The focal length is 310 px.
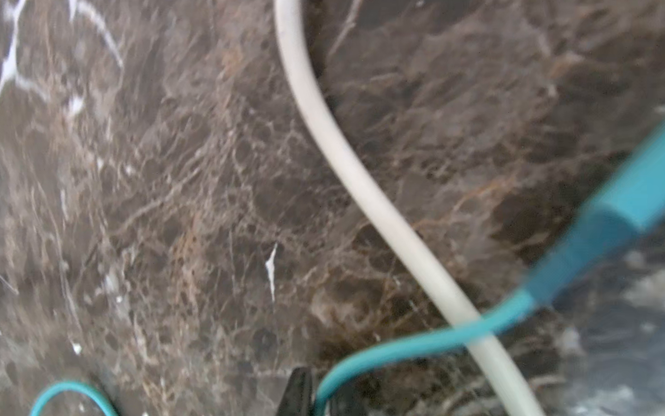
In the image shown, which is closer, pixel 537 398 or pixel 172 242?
pixel 537 398

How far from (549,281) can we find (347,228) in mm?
51

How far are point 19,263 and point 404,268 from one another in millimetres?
228

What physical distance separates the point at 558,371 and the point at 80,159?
19.8cm

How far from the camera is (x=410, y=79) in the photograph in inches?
3.24

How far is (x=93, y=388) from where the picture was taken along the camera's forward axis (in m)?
0.157

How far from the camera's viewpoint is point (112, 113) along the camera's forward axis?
0.133 metres

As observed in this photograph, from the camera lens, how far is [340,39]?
8.9cm

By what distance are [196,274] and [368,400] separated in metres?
0.075

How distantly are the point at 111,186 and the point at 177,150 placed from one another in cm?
4.6

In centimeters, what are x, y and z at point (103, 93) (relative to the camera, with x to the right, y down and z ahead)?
(-10.3, -4.8, 13.4)

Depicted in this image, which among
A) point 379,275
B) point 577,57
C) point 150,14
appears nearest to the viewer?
point 577,57

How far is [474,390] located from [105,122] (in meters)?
0.170

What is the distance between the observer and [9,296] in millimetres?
188

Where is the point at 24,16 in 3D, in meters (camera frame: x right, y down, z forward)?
(-0.163, -0.094, 0.155)

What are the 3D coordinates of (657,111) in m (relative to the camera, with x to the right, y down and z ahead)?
(0.065, -0.018, 0.064)

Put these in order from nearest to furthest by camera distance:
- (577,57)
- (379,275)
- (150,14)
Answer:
(577,57)
(379,275)
(150,14)

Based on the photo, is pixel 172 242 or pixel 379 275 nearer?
pixel 379 275

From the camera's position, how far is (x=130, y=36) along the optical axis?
124 millimetres

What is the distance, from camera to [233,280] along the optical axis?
0.113m

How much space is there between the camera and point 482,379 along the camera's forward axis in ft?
0.271

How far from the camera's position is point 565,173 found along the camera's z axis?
7.1 centimetres
